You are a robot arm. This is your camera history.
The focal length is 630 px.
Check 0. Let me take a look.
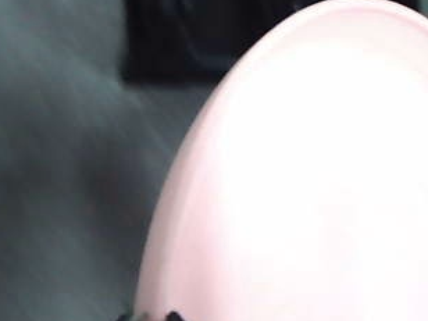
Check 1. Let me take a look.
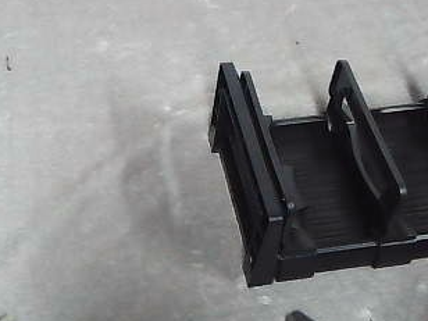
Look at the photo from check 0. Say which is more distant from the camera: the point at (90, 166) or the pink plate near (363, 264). point at (90, 166)
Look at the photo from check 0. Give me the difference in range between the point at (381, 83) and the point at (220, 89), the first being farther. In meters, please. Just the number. 0.046
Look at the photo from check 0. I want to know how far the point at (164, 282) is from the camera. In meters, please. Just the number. 0.122
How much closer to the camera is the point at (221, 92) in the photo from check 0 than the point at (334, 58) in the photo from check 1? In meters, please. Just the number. 0.369
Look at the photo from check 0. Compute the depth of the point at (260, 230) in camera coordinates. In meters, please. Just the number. 0.167
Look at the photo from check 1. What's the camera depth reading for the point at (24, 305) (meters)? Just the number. 0.375
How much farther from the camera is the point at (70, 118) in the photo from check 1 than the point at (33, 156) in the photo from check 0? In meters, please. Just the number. 0.129
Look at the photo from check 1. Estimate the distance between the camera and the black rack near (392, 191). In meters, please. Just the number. 0.368
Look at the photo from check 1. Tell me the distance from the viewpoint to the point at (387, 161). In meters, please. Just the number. 0.366
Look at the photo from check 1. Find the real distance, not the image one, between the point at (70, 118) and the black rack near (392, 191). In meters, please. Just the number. 0.235
